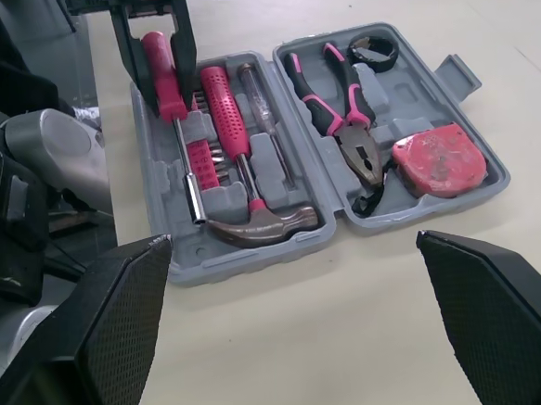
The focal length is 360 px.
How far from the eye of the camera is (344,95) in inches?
12.26

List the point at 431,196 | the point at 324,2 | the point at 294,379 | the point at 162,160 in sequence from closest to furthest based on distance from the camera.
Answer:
the point at 294,379 → the point at 431,196 → the point at 162,160 → the point at 324,2

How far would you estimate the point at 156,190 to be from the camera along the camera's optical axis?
262 mm

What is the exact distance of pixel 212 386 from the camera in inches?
8.16

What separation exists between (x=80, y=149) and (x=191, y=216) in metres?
0.256

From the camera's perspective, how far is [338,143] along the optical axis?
0.944 ft

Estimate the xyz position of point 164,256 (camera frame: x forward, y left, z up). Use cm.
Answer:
(9.6, 2.8, -1.4)

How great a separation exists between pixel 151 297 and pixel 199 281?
15.0cm

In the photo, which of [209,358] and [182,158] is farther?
[182,158]

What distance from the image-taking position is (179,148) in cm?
28.4

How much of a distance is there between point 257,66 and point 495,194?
216 mm

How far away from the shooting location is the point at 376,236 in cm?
25.8

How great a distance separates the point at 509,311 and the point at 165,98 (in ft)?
0.783

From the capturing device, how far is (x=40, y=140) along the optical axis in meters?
0.380

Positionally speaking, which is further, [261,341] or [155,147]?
[155,147]

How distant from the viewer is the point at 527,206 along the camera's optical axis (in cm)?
26.7

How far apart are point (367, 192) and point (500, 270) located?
0.203 m

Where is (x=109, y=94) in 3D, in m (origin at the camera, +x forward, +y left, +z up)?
(0.337, 0.149, 0.100)

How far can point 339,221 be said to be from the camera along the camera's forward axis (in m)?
0.267

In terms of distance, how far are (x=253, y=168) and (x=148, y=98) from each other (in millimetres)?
89

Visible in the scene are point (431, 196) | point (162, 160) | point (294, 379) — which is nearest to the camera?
point (294, 379)

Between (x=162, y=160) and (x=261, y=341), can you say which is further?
(x=162, y=160)

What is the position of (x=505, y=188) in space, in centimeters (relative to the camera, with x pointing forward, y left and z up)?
(25.2, -16.0, 1.0)
